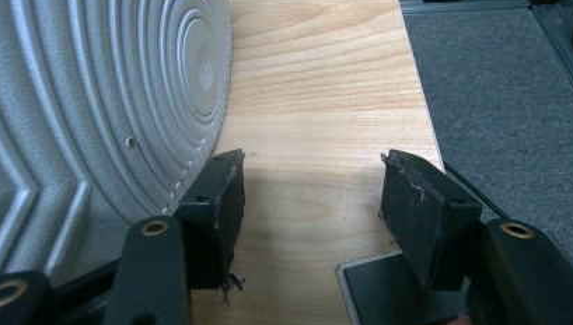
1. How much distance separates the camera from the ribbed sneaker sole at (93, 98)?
around 6.6 cm
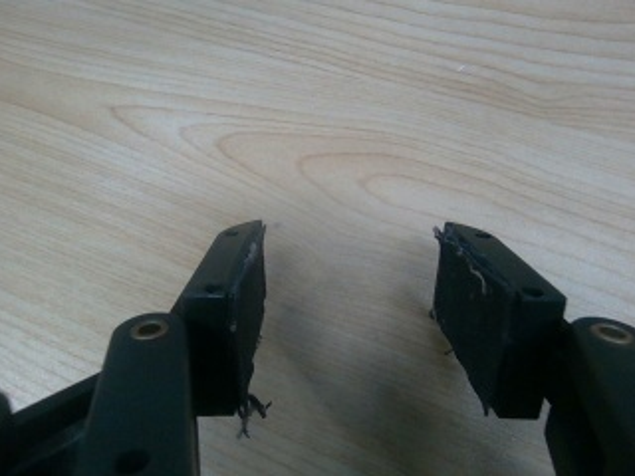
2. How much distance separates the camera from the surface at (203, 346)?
around 7.0 cm
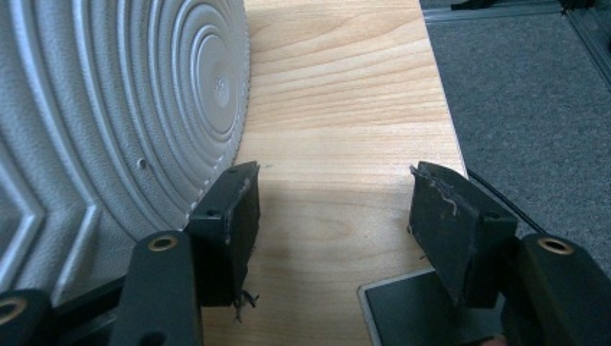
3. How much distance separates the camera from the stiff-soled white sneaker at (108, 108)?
around 6.9 cm
